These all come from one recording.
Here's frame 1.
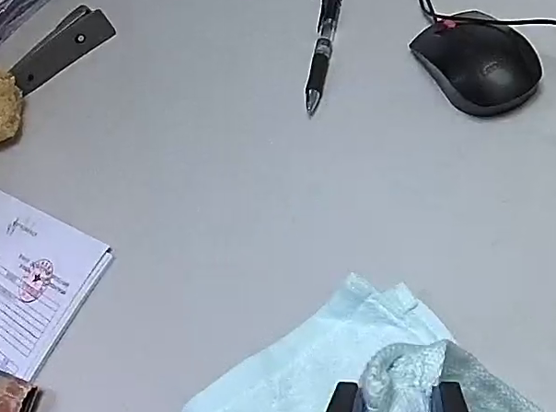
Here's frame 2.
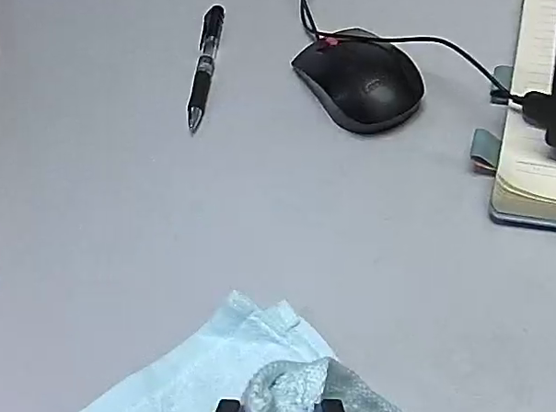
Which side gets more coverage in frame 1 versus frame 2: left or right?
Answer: left
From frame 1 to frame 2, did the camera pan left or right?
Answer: right
